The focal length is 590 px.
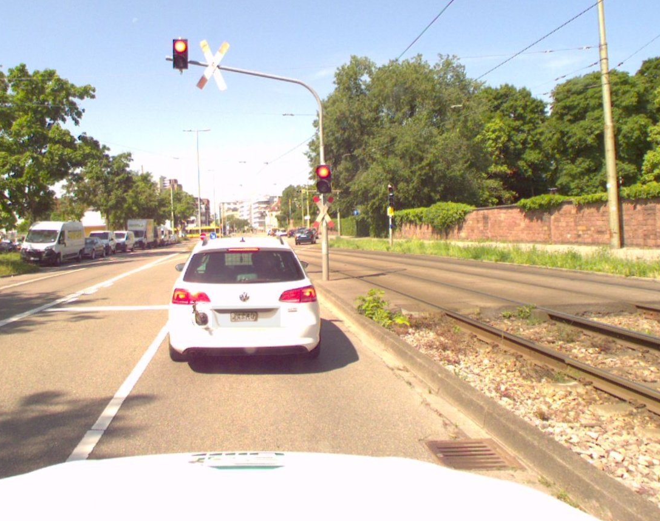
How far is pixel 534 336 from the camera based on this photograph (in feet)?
28.5

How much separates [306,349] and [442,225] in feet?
124

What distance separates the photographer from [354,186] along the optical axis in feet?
182

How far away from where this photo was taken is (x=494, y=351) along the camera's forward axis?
7.66 metres

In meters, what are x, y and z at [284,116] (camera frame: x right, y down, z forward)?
(-1.88, -5.49, 22.48)

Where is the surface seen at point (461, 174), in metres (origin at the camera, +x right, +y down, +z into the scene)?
(11.81, -8.13, 58.07)

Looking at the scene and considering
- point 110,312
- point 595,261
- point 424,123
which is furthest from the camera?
point 424,123

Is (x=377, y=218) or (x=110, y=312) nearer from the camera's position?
(x=110, y=312)

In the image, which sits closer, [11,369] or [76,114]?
[11,369]

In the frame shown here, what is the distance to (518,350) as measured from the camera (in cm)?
757

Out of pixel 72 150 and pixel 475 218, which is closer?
pixel 72 150

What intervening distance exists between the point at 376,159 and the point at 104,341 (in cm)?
5090

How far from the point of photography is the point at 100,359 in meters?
6.78

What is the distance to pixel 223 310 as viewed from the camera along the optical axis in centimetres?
627

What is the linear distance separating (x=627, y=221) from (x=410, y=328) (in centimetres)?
1822

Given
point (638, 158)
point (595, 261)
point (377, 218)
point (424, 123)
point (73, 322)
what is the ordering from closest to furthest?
point (73, 322)
point (595, 261)
point (424, 123)
point (377, 218)
point (638, 158)

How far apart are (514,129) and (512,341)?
80932 mm

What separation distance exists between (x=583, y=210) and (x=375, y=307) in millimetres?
19917

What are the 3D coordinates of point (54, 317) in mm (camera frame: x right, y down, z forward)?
(-5115, 1058, 10246)

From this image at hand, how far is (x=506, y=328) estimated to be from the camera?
921cm

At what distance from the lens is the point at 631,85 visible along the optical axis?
278 ft

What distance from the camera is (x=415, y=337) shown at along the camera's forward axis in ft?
27.6

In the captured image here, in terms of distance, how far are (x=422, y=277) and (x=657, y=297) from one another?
575 centimetres
